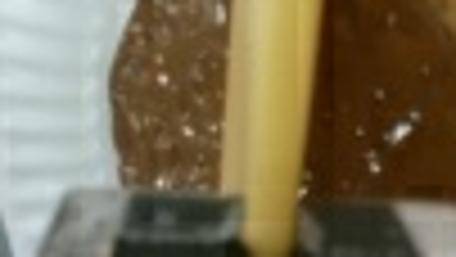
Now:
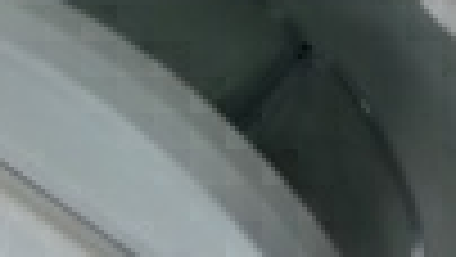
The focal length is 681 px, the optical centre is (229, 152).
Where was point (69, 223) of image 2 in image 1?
out of view
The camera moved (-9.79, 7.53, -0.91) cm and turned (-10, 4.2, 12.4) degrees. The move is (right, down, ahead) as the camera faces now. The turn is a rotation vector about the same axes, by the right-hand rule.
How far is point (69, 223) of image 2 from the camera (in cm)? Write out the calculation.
Same point in image 1: out of view, so can't triangulate
Depth ≈ 18.8 cm
